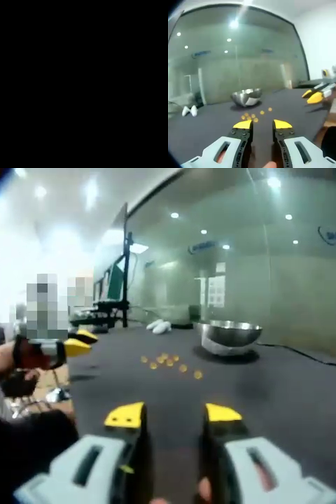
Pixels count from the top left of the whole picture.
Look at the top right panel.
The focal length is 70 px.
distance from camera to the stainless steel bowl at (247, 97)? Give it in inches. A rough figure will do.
14
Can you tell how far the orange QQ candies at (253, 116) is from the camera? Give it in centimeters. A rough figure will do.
28
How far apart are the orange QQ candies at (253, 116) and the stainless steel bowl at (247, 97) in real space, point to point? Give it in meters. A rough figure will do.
0.10
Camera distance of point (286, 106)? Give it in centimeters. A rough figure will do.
31
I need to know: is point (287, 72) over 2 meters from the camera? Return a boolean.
false
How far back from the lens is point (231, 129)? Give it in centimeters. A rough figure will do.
21
